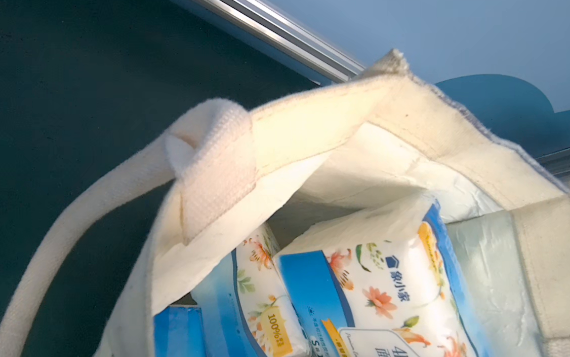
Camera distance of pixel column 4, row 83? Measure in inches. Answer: approx. 10.7in
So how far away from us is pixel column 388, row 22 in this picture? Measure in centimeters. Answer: approx. 48.4cm
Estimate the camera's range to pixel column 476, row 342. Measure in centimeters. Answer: approx. 23.2cm
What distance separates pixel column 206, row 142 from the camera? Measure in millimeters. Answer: approx. 103mm
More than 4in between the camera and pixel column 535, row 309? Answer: yep
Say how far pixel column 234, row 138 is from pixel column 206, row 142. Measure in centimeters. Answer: approx. 1.0cm
